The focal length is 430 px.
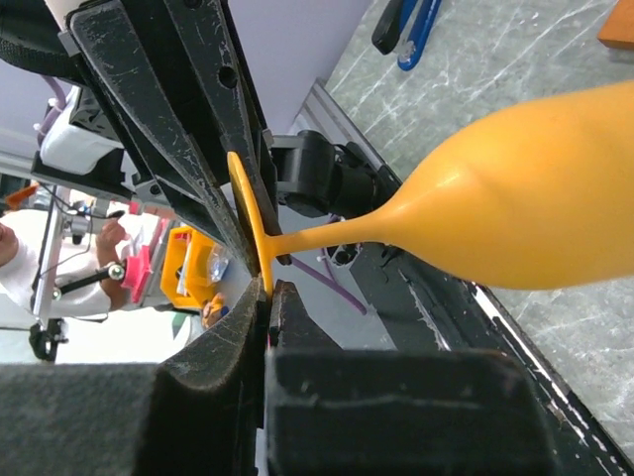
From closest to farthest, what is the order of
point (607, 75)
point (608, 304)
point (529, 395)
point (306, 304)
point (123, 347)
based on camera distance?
point (529, 395), point (608, 304), point (607, 75), point (306, 304), point (123, 347)

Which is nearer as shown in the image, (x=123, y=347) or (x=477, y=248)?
(x=477, y=248)

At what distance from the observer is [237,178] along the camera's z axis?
6.57 inches

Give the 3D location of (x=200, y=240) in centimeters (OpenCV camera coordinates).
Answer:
(-25.2, 0.5, 91.4)

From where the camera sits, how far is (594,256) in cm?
15.4

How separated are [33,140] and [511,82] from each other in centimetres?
69.1

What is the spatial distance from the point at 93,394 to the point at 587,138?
16.5 centimetres

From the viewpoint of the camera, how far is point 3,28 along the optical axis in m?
0.210

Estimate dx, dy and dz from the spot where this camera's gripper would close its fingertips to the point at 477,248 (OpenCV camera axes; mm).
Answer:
(72, -14, 9)

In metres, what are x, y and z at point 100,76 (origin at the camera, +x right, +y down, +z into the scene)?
(-0.086, -0.064, 0.165)

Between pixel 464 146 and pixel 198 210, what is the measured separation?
120 millimetres

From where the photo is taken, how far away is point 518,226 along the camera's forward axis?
15.2cm

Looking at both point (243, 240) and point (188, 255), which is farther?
point (188, 255)

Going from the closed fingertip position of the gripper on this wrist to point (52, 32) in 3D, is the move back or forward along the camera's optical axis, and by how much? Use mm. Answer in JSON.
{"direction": "forward", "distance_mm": 69}

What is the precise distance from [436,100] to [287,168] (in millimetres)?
194

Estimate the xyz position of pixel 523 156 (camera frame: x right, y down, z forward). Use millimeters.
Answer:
(70, -28, 149)

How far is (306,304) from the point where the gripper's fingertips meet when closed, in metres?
0.494

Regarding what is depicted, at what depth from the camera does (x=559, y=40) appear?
394 millimetres

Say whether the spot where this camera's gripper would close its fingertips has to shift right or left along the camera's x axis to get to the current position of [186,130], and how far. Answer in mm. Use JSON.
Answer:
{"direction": "left", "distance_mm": 40}

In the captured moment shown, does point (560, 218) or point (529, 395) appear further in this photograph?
point (560, 218)

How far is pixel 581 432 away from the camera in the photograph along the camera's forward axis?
0.317 meters

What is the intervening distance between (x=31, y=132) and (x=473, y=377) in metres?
0.802

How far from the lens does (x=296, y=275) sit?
2.215 feet

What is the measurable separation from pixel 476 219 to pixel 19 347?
11.184ft

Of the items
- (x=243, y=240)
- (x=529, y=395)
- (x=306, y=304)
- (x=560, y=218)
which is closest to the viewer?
(x=529, y=395)

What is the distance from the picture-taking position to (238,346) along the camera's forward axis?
0.280 feet

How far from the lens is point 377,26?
1.741ft
